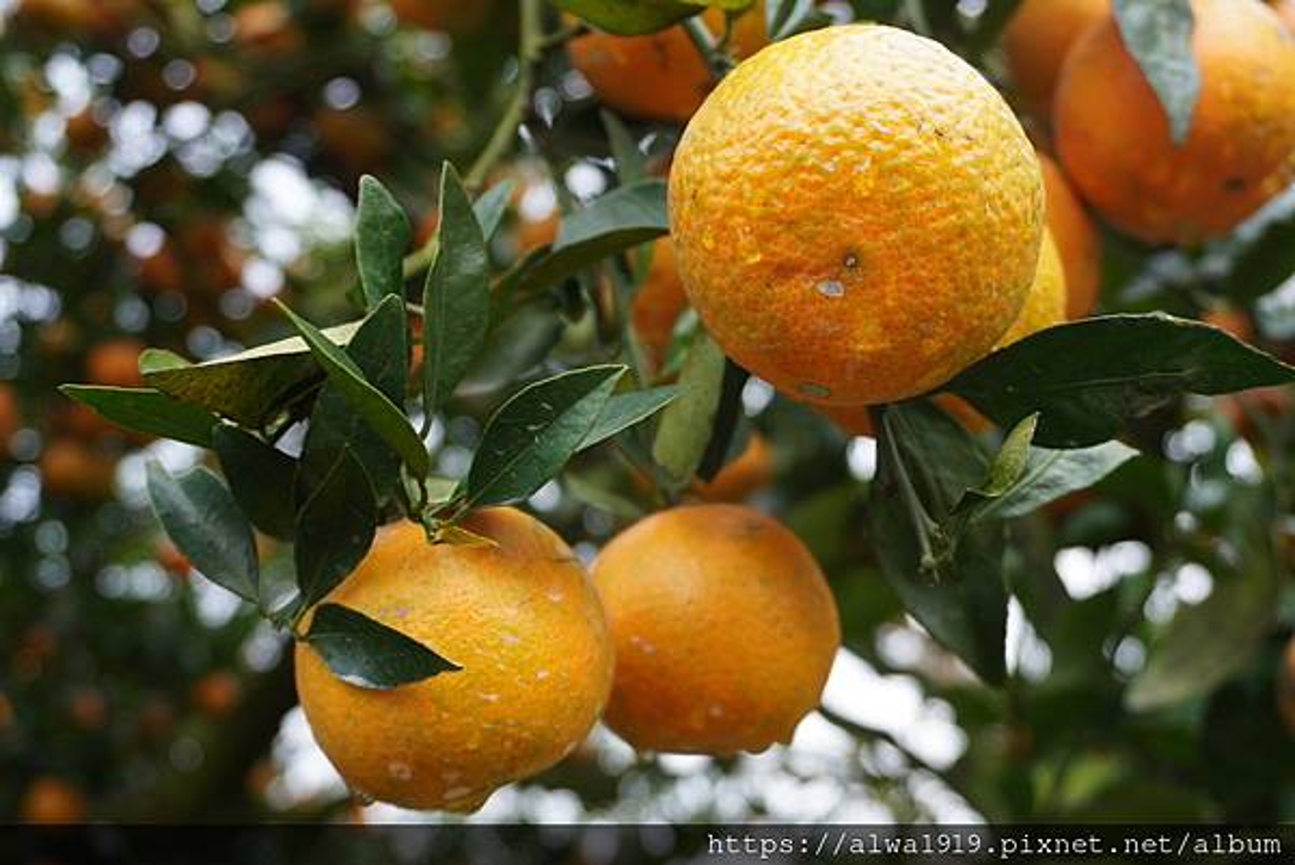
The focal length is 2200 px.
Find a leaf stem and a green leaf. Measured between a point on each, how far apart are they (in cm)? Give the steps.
Leaf stem: at (909, 497), depth: about 45.9 cm
Green leaf: at (920, 540), depth: about 46.3 cm
Difference across the image: about 1.0 cm
Depth difference = 46.3 - 45.9 = 0.4 cm
Straight-line distance = sqrt(difference across the image^2 + depth difference^2) = sqrt(1.0^2 + 0.4^2) = 1.1 cm
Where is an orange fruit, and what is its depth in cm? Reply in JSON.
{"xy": [855, 214], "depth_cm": 40.2}
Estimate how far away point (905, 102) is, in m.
0.41
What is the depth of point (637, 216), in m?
0.49
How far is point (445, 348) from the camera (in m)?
0.44
